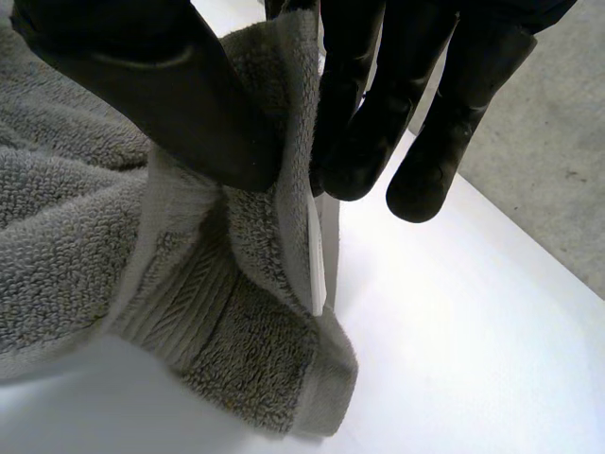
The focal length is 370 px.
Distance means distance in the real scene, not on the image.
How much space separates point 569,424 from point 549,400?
0.02m

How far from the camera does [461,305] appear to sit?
1.054ft

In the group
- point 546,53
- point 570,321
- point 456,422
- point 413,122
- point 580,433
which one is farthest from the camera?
point 413,122

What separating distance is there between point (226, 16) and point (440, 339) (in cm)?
58.7

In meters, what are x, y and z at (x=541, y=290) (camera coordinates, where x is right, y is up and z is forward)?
(0.293, -0.081, 0.448)

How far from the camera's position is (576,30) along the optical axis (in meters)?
0.50

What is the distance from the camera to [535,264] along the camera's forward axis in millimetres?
510

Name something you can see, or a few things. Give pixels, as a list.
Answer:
- towel (190, 303)

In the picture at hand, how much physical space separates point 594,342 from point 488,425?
11.26 inches

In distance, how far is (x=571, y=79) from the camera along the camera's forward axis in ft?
1.71

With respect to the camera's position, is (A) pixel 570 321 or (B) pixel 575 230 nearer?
(A) pixel 570 321

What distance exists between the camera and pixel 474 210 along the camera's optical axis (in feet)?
1.77

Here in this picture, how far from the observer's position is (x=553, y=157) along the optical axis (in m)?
0.56

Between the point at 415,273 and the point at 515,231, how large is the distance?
35.2 cm

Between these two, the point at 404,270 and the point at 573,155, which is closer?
the point at 404,270

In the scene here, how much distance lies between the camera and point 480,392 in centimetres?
25.6

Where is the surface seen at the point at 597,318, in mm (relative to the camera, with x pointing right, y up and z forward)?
(402, -127, 496)

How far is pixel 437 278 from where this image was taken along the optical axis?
0.33 meters
